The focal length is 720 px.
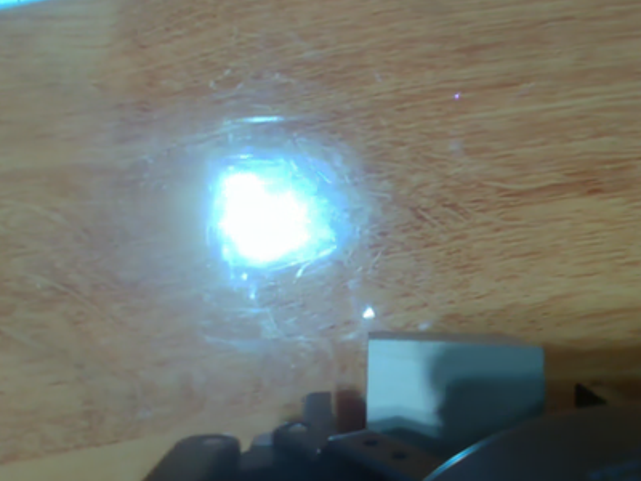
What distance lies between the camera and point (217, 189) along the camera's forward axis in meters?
0.27

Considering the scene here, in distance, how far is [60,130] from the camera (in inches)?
10.63

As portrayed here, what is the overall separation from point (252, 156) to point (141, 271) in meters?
0.06

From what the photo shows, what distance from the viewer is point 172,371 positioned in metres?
0.26

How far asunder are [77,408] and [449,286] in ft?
0.46

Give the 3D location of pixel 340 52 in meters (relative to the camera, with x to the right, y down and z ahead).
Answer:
(0.007, -0.069, 0.266)

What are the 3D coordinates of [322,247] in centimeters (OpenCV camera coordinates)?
(0.1, 0.3, 26.1)

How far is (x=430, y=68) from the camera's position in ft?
0.87

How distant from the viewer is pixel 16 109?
27.1cm

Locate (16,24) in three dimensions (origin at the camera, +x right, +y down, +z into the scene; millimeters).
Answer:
(-114, -81, 274)

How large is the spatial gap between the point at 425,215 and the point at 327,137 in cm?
4.6

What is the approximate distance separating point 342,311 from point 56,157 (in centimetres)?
12.0

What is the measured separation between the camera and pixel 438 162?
26.1cm

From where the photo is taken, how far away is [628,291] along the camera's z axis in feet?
0.83

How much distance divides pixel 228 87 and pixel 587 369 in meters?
0.16

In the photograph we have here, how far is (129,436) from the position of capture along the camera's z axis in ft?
0.85

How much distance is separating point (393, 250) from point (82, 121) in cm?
12.5

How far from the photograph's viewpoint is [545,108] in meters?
0.26
